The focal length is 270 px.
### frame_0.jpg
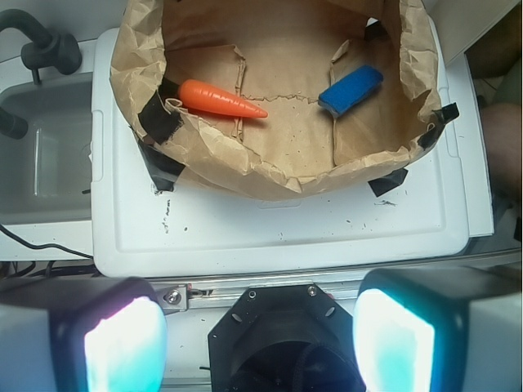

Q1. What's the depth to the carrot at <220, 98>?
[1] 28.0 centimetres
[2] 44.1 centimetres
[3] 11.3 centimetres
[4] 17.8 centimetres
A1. 1

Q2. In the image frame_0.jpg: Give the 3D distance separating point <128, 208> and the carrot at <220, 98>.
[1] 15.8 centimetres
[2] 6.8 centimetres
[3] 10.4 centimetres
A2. 1

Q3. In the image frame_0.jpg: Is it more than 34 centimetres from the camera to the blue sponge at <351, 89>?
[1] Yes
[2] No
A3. 2

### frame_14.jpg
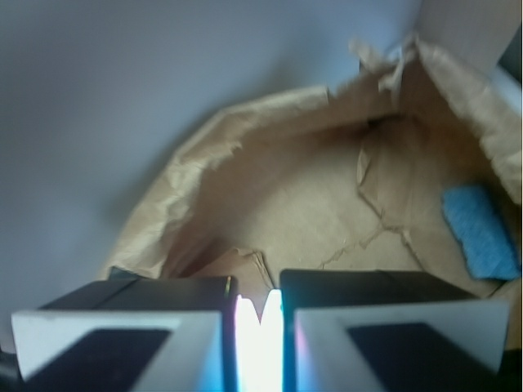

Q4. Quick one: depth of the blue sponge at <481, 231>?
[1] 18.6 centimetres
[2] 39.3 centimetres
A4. 1

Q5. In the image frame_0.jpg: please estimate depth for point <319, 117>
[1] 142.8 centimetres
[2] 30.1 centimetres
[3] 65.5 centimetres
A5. 2

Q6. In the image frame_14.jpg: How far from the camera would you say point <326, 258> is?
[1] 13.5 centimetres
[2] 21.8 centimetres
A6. 2

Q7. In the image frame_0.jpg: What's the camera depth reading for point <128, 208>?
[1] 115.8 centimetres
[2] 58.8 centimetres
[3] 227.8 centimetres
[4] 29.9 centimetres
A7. 4

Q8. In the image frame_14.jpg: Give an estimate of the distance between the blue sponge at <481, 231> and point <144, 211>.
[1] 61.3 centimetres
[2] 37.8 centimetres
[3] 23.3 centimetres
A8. 3

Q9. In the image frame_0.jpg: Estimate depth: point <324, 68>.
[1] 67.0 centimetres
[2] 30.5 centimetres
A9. 2

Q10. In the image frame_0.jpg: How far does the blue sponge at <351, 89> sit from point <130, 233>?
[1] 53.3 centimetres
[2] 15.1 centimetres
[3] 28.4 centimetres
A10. 3

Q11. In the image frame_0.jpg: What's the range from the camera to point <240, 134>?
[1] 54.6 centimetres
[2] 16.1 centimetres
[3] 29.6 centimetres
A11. 3

